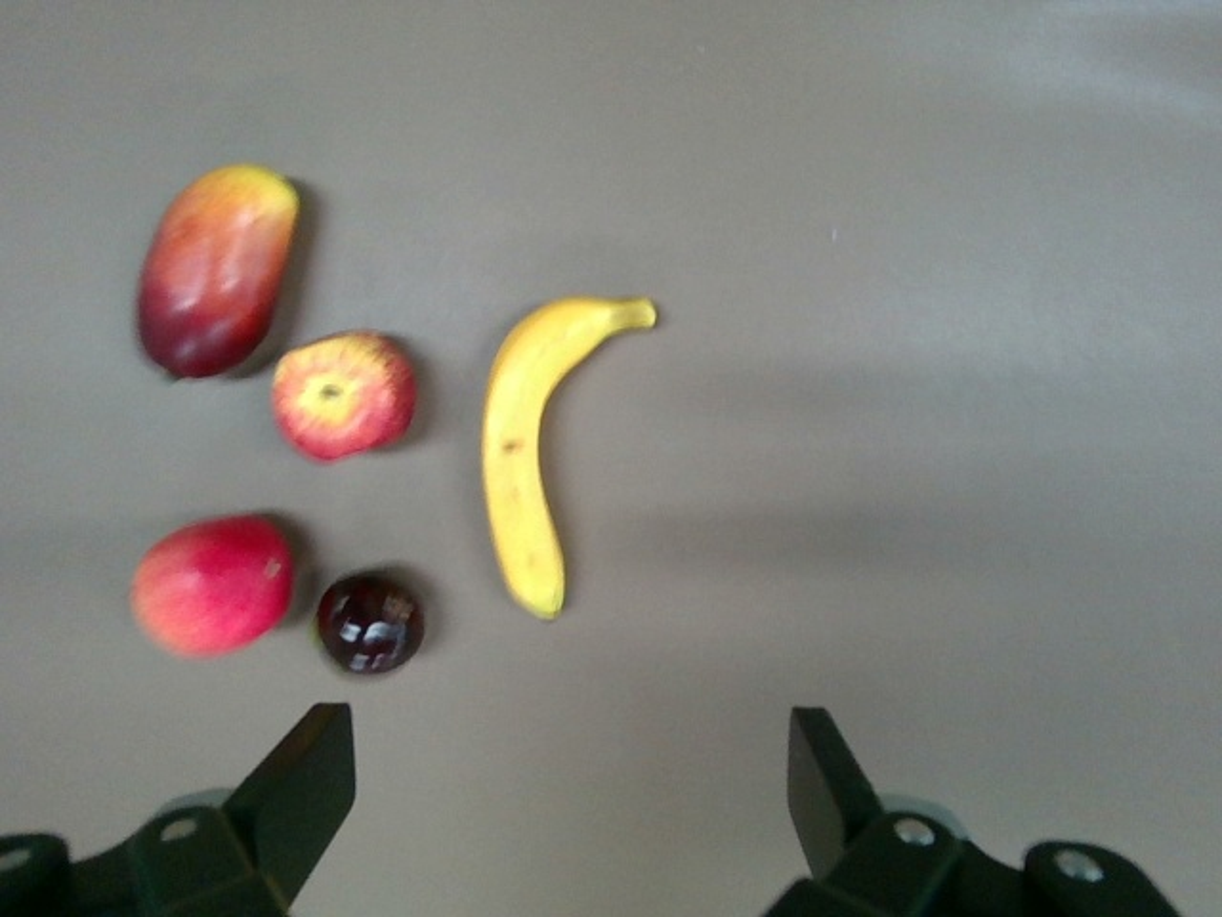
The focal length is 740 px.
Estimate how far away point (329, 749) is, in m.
0.14
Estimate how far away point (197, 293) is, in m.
0.37
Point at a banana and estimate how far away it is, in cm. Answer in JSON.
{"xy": [562, 333], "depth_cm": 40.3}
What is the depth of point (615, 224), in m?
0.43
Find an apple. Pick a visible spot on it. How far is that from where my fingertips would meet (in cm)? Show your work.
Where the fingertips would meet: at (570, 746), depth ≈ 16.4 cm
Apple: at (346, 386), depth ≈ 37.3 cm
Ahead = object depth - fingertip depth = 37.3 - 16.4 = 20.9 cm
Right of the fingertips ≈ -12.6 cm
Down from the fingertips ≈ -10.3 cm
Distance = √(ahead² + right² + down²) = √(20.9² + (-12.6)² + (-10.3)²) = 26.5 cm
